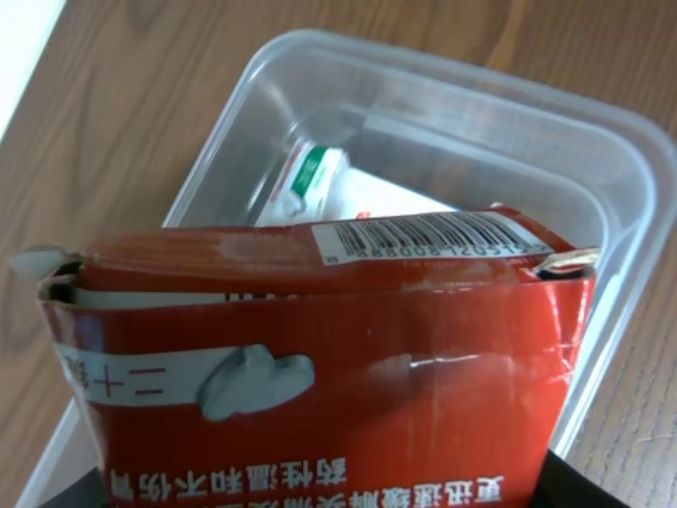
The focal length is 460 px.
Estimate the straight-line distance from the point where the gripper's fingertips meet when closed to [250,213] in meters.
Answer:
0.184

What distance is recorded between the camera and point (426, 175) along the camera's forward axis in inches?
9.26

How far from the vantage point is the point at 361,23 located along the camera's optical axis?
0.882 feet

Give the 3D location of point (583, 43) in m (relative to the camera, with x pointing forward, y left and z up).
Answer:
(0.226, -0.119, 0.102)

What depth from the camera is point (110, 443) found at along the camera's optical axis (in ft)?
0.175

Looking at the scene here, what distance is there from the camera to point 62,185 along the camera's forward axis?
1.045ft

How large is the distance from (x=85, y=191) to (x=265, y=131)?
14.2cm

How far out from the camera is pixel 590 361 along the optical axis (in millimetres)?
189

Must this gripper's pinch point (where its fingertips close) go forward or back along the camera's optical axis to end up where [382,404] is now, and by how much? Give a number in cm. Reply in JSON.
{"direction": "back", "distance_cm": 3.8}

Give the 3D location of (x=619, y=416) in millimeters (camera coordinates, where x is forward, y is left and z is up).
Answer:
(187, -113, -66)

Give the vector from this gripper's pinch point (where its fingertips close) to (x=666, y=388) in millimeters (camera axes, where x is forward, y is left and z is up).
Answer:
(90, -134, -19)

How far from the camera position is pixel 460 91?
0.785ft

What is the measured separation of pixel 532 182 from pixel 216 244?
191mm

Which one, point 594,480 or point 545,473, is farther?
point 594,480

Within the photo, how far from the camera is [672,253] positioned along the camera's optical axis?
0.638 feet

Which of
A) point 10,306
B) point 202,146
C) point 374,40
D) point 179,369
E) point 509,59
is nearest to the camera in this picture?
point 179,369

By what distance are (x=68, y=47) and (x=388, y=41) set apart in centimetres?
26.1

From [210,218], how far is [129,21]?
18.4 centimetres

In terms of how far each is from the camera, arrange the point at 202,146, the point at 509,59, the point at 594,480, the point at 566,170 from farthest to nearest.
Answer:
the point at 202,146, the point at 509,59, the point at 566,170, the point at 594,480

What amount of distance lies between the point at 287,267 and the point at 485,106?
0.208 m

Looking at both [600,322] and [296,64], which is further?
[296,64]

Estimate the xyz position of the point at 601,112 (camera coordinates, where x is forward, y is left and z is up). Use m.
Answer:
(0.215, -0.121, 0.066)

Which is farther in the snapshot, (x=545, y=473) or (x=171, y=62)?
(x=171, y=62)

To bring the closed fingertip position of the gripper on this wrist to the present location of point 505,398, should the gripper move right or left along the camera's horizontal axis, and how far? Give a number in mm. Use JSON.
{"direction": "right", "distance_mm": 26}

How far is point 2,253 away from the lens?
1.060ft

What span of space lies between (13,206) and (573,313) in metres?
0.387

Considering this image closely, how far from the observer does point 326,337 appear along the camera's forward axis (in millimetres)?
54
